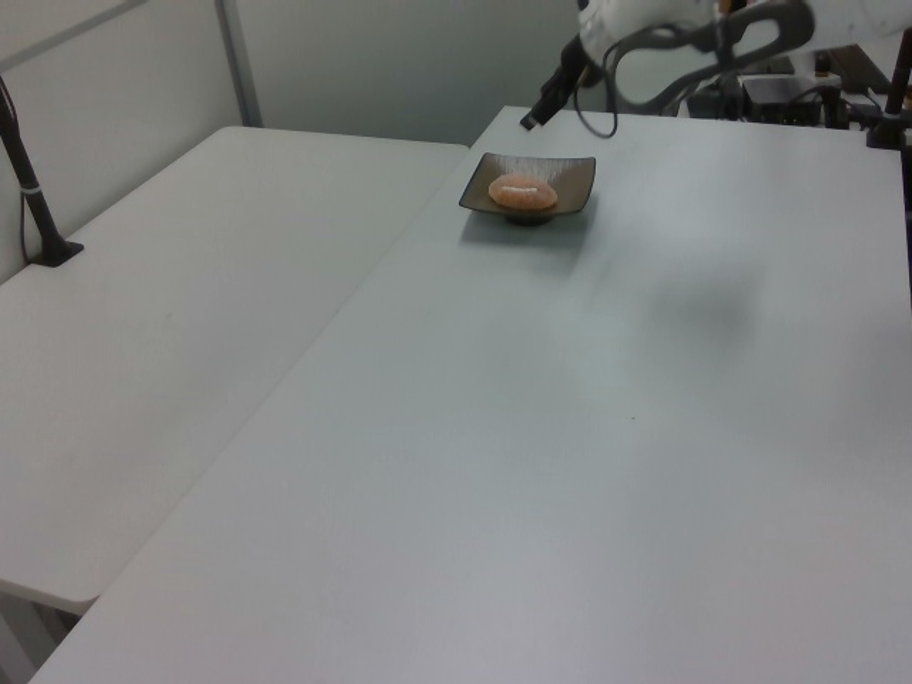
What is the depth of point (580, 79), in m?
1.276
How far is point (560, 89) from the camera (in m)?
1.294
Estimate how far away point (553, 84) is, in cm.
131.5
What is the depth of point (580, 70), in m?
1.265
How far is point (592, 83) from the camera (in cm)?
128.3
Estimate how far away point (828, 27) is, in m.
0.982
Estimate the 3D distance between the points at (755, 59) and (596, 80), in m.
0.300
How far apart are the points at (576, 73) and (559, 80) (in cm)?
4.4
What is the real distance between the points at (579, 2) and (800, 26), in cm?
36.6
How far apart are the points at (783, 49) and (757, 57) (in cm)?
3.0
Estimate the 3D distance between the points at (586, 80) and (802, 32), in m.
0.358
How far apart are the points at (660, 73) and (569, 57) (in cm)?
22.1
